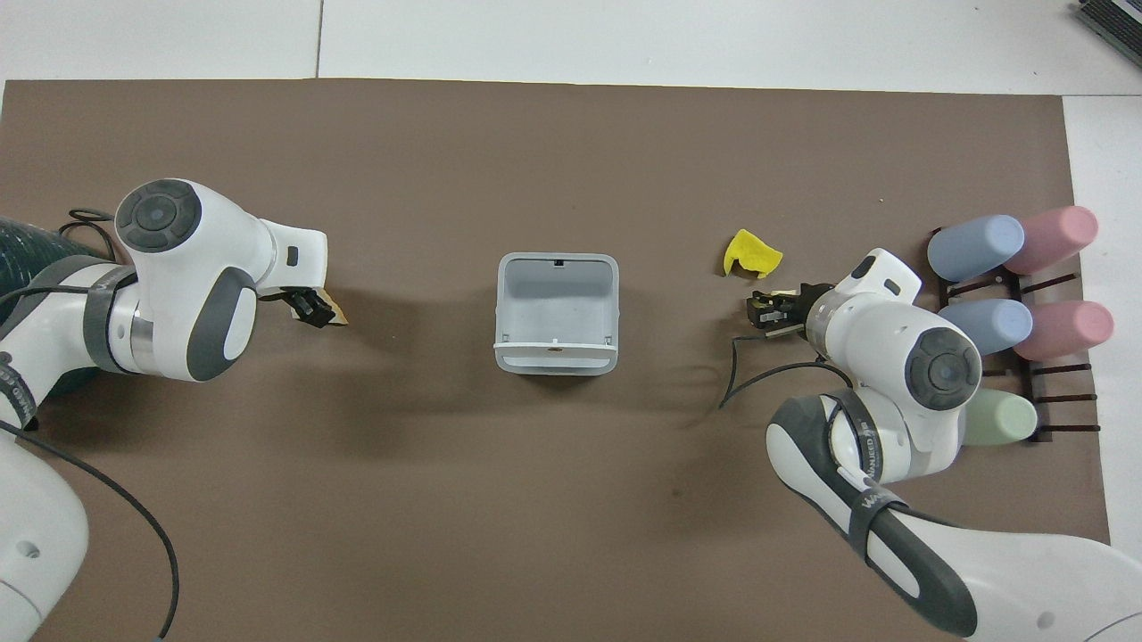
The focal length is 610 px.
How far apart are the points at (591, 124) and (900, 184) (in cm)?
47.4
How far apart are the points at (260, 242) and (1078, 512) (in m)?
1.109
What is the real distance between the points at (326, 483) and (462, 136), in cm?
53.8
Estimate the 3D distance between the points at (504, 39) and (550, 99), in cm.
12.1
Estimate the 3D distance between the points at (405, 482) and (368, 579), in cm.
13.3
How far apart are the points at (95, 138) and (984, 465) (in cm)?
138.5
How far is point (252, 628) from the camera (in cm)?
81.1
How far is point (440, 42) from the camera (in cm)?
93.9
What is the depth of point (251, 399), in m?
0.853
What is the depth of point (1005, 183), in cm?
92.0
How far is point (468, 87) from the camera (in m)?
0.927
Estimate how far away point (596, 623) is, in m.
0.824
